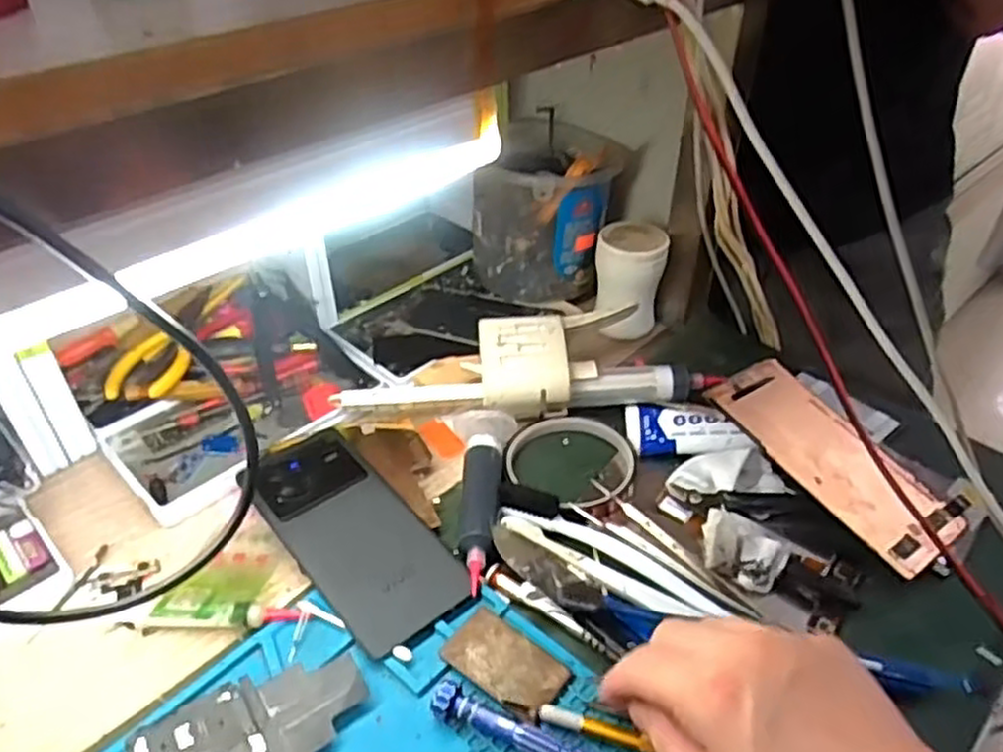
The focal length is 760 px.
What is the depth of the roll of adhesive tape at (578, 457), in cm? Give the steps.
Edges: (504, 462), (636, 462)
True size: about 8.7 cm
Size in the image = 636 - 504 = 132 px
Depth = focal length * true size / size in the image = 760 * 8.7 / 132 = 50.1 cm
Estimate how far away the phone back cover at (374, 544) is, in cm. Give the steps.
Edges: (286, 448), (426, 629)
True size: about 13.7 cm
Size in the image = sqrt((426 - 286)^2 + (629 - 448)^2) = 229 px
Depth = focal length * true size / size in the image = 760 * 13.7 / 229 = 45.5 cm
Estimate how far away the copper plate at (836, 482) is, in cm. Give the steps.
Edges: (737, 374), (939, 556)
True size: about 17.2 cm
Size in the image = sqrt((939 - 737)^2 + (556 - 374)^2) = 272 px
Depth = focal length * true size / size in the image = 760 * 17.2 / 272 = 48.1 cm
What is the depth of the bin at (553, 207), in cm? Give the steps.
Edges: (549, 107), (549, 302)
True size: about 16.6 cm
Size in the image = 302 - 107 = 195 px
Depth = focal length * true size / size in the image = 760 * 16.6 / 195 = 64.7 cm
